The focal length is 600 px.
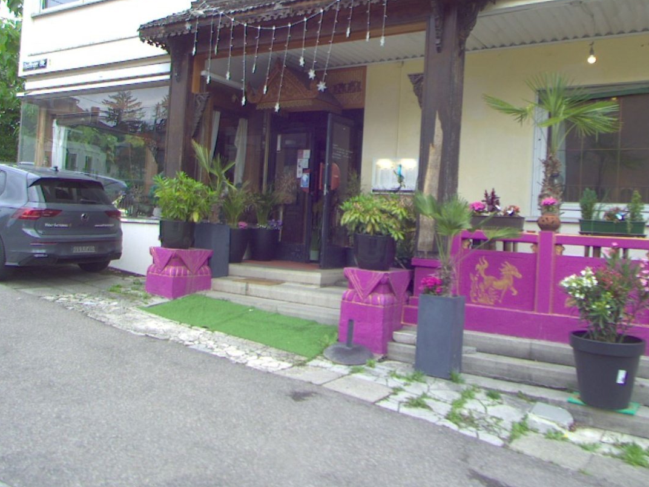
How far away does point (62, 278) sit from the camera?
8.51m

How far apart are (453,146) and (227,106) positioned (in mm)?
4385

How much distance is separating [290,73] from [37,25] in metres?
5.64

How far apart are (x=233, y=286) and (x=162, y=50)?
3704 millimetres

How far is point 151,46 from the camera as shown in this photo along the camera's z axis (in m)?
8.94

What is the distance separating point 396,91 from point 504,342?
4.16 metres

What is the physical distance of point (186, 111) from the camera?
27.3 ft

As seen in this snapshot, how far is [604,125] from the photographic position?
6041mm

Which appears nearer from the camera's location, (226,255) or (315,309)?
(315,309)

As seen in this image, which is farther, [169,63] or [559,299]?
[169,63]

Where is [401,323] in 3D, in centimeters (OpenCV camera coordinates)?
(80, 80, 628)

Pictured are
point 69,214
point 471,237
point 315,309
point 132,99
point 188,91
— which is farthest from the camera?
point 132,99

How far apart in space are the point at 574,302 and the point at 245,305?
3.95 meters

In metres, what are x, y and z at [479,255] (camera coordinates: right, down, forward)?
(1.60, 0.11, 6.18)

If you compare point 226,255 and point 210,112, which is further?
point 210,112

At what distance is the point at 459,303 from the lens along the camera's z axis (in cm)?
555

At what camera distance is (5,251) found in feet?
24.6

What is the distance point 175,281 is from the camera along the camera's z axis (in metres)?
7.67

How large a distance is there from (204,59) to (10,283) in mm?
3909

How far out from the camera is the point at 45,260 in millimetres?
7498

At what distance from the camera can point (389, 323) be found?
241 inches

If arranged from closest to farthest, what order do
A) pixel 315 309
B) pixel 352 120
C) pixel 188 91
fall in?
pixel 315 309, pixel 188 91, pixel 352 120

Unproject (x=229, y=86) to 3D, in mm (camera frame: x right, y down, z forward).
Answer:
(-1452, -2312, 9065)
